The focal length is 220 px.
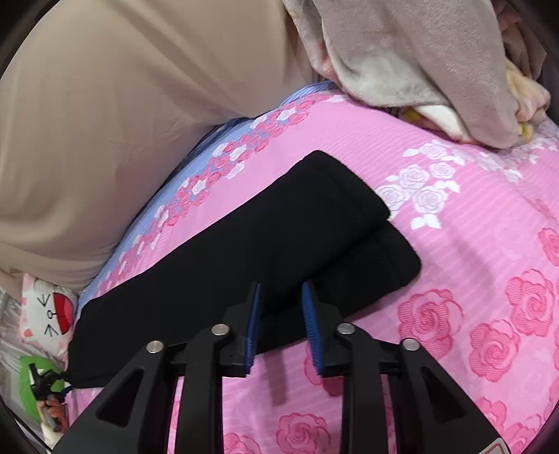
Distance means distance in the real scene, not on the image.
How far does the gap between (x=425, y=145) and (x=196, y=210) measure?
0.329m

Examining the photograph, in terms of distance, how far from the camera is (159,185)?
1.562 ft

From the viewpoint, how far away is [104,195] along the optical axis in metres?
0.372

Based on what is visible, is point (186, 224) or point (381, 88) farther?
point (186, 224)

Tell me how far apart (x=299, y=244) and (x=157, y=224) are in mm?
392

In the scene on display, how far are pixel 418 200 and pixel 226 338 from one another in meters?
0.151

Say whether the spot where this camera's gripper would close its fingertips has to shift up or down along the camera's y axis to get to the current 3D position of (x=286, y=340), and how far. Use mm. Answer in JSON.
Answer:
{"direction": "down", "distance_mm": 31}

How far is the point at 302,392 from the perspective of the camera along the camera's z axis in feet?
0.350

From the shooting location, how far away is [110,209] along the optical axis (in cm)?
41.0

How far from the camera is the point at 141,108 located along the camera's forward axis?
301mm

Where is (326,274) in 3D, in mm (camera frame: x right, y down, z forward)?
(28, 25, 132)

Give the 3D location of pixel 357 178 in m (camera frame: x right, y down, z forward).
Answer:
(0.053, -0.039, 0.142)

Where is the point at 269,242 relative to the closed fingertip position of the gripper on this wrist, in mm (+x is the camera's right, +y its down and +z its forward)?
(-10, -31, 26)

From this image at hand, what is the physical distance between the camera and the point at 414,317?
0.100 m

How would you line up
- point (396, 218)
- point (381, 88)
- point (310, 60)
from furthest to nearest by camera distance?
1. point (310, 60)
2. point (381, 88)
3. point (396, 218)

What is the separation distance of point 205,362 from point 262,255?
10.0cm

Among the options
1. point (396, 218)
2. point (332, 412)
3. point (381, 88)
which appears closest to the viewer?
point (332, 412)

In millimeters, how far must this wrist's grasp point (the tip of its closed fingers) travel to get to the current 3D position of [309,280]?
18

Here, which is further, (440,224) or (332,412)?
(440,224)

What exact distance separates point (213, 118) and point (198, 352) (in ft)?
1.525

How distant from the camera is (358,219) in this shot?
0.129 metres

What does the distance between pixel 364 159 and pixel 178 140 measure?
395 millimetres

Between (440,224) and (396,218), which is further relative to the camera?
(396,218)

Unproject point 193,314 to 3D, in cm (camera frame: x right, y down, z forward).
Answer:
(-7.4, 6.8, 16.4)

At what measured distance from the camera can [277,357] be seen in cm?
13.0

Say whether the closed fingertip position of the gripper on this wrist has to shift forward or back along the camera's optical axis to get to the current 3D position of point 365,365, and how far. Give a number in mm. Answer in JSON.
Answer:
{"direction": "back", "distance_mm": 73}

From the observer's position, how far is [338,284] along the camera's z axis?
125 mm
